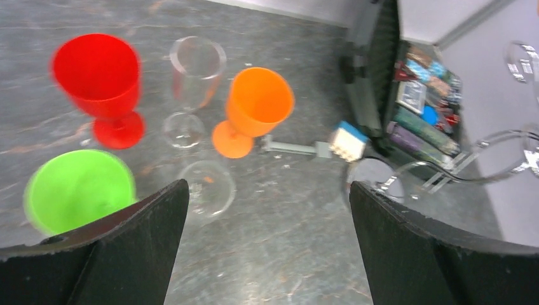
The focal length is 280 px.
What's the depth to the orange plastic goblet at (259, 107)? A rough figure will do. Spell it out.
forty-three centimetres
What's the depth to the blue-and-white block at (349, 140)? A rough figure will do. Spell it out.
fifty-six centimetres
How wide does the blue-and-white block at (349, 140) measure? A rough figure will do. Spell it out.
eight centimetres
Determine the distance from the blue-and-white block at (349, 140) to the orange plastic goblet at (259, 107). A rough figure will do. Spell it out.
twenty-three centimetres
